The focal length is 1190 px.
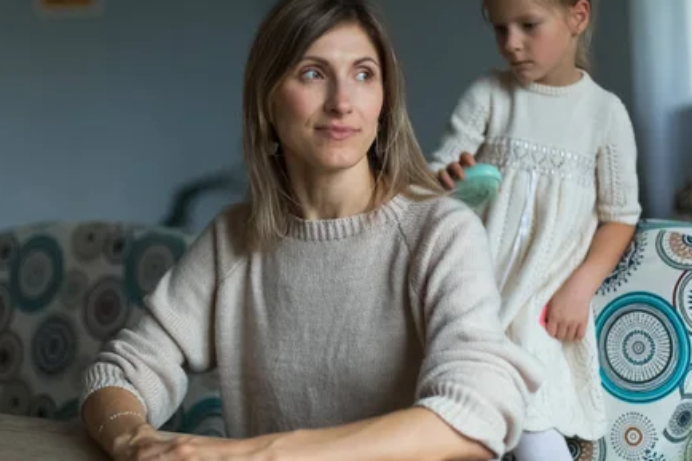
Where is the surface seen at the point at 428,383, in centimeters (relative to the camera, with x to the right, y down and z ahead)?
(9, 16, 126)

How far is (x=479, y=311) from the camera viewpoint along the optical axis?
1333mm

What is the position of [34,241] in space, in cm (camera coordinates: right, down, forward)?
(-64, 2, 243)

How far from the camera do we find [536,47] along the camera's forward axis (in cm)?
171

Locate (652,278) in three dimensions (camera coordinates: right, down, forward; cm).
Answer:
(46, 7, 179)

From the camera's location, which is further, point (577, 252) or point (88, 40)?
point (88, 40)

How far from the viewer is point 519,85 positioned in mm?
1806

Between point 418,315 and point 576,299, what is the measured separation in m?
0.43

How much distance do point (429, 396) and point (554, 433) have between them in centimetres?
52

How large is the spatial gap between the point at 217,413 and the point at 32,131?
2.36 m

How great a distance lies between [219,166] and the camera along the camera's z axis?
16.8 feet

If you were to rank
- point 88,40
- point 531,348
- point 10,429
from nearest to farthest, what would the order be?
point 10,429 → point 531,348 → point 88,40

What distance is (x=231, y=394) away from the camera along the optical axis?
156cm

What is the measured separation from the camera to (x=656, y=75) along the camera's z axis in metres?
4.04

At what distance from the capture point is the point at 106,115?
179 inches

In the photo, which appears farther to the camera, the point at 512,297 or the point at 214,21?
the point at 214,21

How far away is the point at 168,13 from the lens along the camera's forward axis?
4.85 m

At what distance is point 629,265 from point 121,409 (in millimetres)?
830

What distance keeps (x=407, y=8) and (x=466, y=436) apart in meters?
3.79

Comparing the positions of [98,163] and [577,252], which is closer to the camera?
[577,252]

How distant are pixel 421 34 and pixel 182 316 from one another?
3.41 meters

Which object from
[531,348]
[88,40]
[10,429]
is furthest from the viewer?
[88,40]

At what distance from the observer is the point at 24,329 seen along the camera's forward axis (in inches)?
94.1
